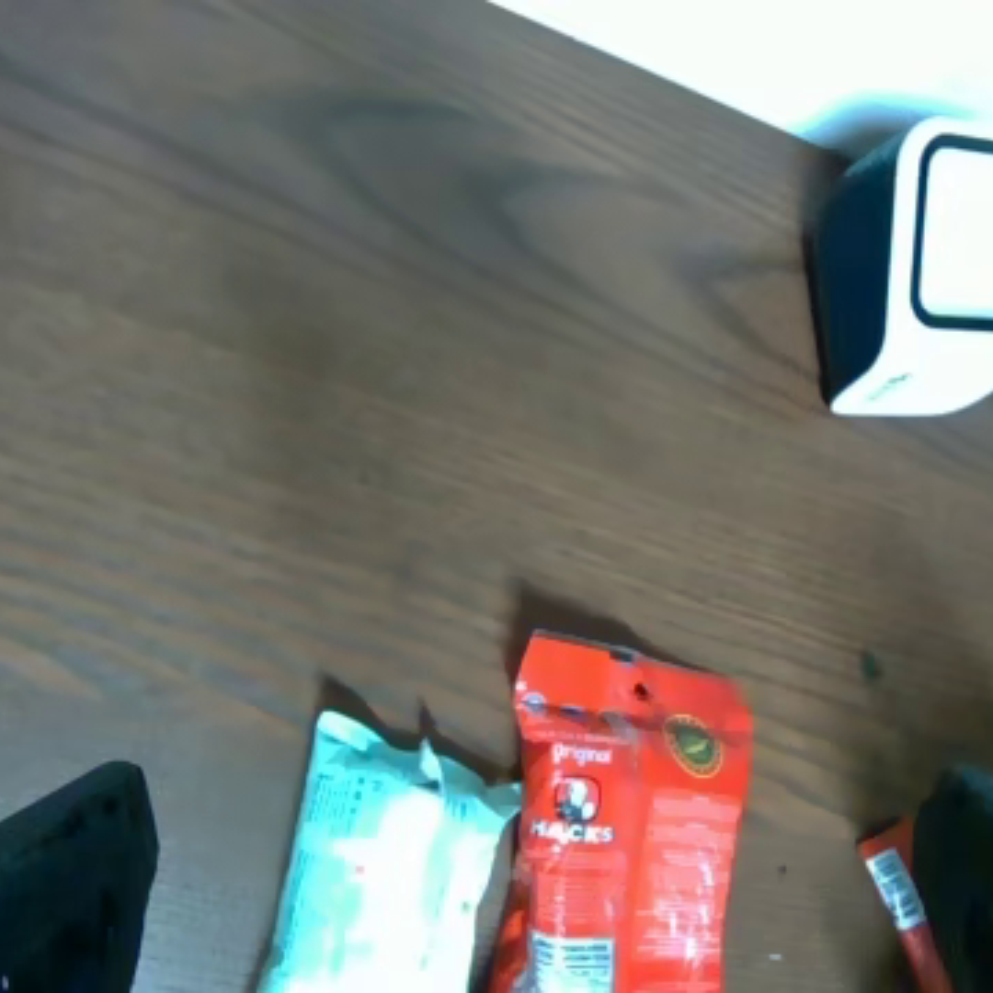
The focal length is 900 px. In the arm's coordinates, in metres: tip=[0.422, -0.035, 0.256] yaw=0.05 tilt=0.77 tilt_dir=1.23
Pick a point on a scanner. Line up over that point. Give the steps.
Scanner: pixel (936, 266)
Going straight down, the gripper lands at: (276, 744)
Offset right in the image: about 0.261 m
Offset up in the image: about 0.209 m
Image right, in the arm's axes = (cos(yaw), sin(yaw)) = (cos(0.05), sin(0.05)) = (0.999, 0.050)
Image up, in the arm's axes = (-sin(yaw), cos(yaw)) = (-0.050, 0.999)
Move = offset right * image right + offset up * image up = 0.261 * (0.999, 0.050) + 0.209 * (-0.050, 0.999) = (0.250, 0.222) m
Target = tip + move = (0.422, -0.035) + (0.250, 0.222) = (0.672, 0.187) m
Distance to move = sqrt(0.250^2 + 0.222^2) = 0.334 m
Lined up before moving (within 0.02 m)? 0.334 >= 0.02, so no
